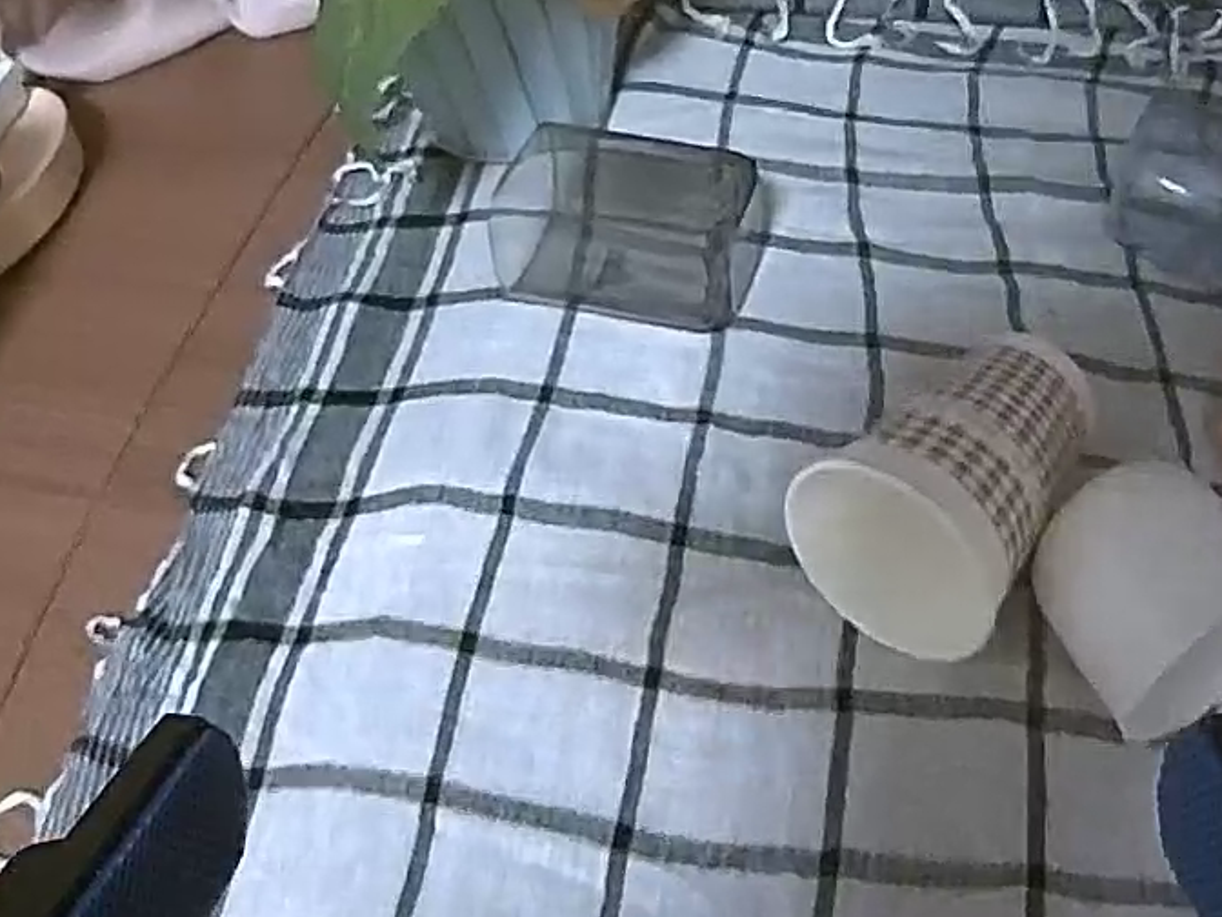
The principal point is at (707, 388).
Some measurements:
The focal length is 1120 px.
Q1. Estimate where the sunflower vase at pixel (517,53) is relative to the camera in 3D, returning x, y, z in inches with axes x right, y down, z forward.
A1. -3.1, -6.0, 18.4

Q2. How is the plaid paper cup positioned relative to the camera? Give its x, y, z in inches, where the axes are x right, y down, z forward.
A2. 2.3, 1.4, 12.0

